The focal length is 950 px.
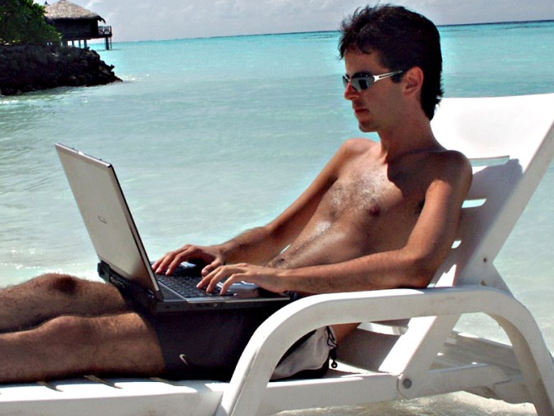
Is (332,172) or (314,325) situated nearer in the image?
(314,325)

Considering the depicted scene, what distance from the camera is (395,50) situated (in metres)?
2.83

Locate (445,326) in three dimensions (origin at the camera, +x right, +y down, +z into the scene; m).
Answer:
(0.45, 0.32, 2.57)

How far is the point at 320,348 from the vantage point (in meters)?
2.51

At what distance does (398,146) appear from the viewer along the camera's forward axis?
292cm

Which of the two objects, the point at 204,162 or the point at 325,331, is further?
the point at 204,162

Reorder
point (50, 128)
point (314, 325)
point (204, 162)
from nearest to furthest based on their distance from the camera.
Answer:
point (314, 325) < point (204, 162) < point (50, 128)

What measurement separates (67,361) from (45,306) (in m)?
0.17

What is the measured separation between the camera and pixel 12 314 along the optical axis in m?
2.36

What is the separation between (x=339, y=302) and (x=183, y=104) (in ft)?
64.5

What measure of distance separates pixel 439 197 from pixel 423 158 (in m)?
0.24

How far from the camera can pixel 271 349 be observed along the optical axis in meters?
2.28

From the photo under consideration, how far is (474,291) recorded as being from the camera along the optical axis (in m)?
2.54

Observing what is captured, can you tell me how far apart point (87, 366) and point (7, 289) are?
291 millimetres

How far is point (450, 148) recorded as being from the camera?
320 centimetres

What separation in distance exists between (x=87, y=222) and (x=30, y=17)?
29.7 metres

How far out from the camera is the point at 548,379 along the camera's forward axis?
2.75m

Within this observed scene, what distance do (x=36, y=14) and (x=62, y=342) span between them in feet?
100

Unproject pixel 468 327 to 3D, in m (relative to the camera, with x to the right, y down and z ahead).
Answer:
(0.93, 0.58, 4.65)

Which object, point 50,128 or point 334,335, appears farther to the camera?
point 50,128

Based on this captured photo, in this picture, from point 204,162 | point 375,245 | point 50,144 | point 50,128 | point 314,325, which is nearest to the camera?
point 314,325

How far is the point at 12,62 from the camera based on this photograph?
28.8 meters

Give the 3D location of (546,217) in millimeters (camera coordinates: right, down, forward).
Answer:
(2013, 71, 7191)
